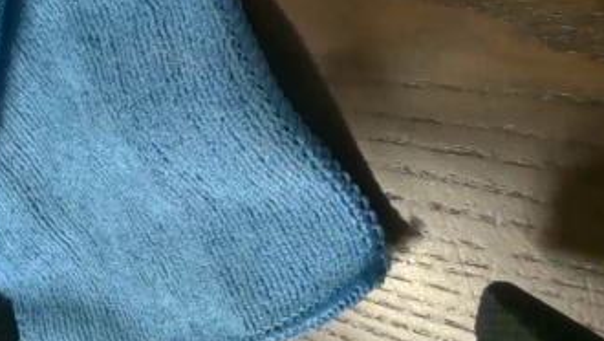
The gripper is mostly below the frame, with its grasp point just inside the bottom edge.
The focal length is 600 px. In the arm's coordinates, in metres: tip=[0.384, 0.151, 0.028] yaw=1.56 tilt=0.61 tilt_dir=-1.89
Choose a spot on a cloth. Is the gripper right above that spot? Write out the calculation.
Cloth: at (39, 112)
Going straight down, the gripper lands at: (334, 245)
Gap right in the image ≈ -0.087 m
Gap up in the image ≈ 0.017 m
Image right, in the arm's axes = (cos(yaw), sin(yaw)) = (cos(1.56), sin(1.56)) = (0.011, 1.000)
Image up, in the arm's axes = (-sin(yaw), cos(yaw)) = (-1.000, 0.011)
Move = gap right · image right + gap up · image up = -0.087 · (0.011, 1.000) + 0.017 · (-1.000, 0.011) = (-0.018, -0.087) m
Target = tip + move = (0.384, 0.151) + (-0.018, -0.087) = (0.366, 0.064) m
Length of the move = √((-0.018)² + (-0.087)²) = 0.089 m
Lined up (within 0.02 m)? 0.089 ≥ 0.02, so no
